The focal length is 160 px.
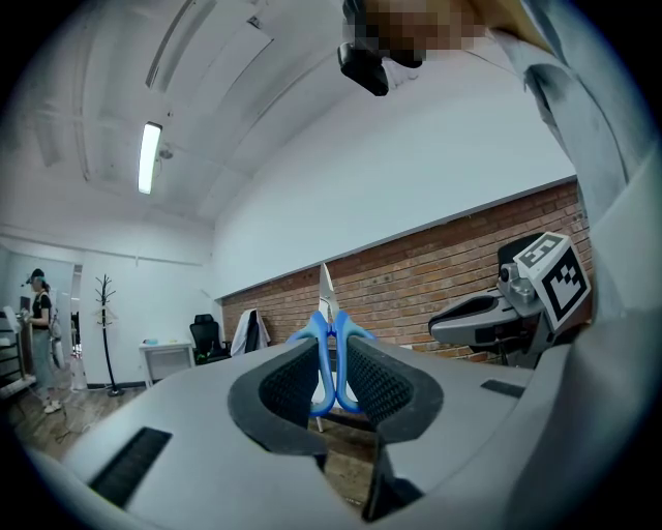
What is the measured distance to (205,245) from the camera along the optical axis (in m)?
2.93

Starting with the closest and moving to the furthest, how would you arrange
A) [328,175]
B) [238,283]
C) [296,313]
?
[328,175]
[296,313]
[238,283]

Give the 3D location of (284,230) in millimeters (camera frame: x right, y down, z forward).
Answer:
(-466, -331, 1520)

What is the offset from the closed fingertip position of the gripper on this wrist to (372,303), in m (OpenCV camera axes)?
(0.291, 0.239, 0.974)

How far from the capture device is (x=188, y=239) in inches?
103.67

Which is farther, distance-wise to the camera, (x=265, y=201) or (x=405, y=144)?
(x=265, y=201)

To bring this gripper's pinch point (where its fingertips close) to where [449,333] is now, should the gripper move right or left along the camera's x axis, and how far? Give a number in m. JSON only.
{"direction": "right", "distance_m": 0.133}

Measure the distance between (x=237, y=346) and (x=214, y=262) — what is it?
2.16 metres

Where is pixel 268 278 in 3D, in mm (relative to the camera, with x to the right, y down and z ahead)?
(-668, 168, 1589)

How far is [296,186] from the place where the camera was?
151.0 centimetres

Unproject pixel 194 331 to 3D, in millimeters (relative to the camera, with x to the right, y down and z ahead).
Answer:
(-2467, 1245, 2164)

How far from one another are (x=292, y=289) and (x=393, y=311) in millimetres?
1012

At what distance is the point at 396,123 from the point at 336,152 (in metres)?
0.57

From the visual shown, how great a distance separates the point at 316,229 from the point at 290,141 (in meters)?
1.51

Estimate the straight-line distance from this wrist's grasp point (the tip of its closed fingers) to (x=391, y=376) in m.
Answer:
0.05

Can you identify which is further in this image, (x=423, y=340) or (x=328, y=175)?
(x=328, y=175)

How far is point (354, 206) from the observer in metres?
1.09

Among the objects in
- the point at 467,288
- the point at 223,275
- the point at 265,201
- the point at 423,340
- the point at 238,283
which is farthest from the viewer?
the point at 223,275

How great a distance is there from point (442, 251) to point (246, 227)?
230.4 cm

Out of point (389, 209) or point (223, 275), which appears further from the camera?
point (223, 275)

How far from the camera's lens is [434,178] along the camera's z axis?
31.24 inches

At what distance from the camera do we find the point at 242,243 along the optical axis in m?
2.08

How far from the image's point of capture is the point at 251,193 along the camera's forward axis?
215.1 centimetres

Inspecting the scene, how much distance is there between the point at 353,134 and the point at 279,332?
215.6cm

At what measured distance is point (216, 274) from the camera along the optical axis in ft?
8.78

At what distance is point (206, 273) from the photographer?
2.82 m

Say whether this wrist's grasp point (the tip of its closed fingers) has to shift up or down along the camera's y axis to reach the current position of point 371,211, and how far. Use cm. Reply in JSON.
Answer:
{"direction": "up", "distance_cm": 40.2}
